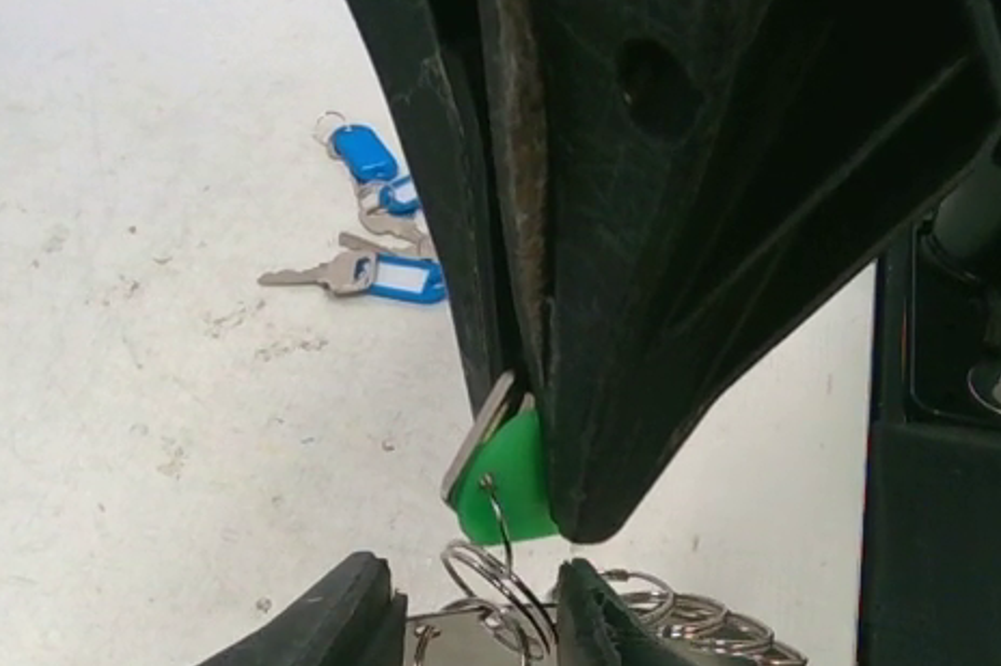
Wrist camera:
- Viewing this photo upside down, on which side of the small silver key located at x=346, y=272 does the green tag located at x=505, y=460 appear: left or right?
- Left.
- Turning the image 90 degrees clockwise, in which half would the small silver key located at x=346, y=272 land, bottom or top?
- Top.
